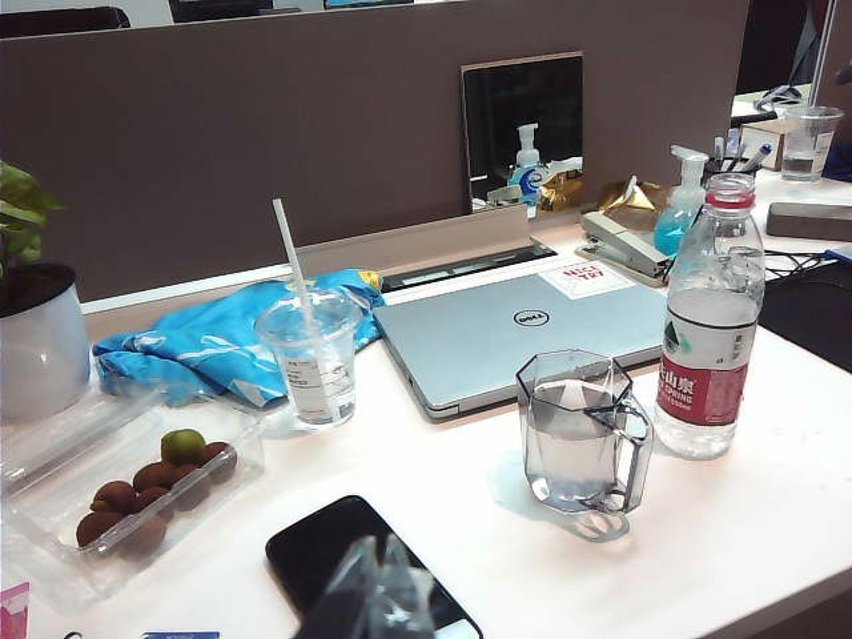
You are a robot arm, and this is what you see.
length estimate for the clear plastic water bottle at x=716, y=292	22.6 cm
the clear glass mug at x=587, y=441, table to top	10.2 cm
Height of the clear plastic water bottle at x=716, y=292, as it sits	21.8 cm
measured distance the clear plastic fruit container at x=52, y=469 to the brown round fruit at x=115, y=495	11.9 cm
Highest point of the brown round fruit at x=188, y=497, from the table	5.3 cm
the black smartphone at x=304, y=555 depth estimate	42.7 cm
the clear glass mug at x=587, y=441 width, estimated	8.9 cm
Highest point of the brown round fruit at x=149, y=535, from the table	4.4 cm
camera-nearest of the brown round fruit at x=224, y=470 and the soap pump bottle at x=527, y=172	The brown round fruit
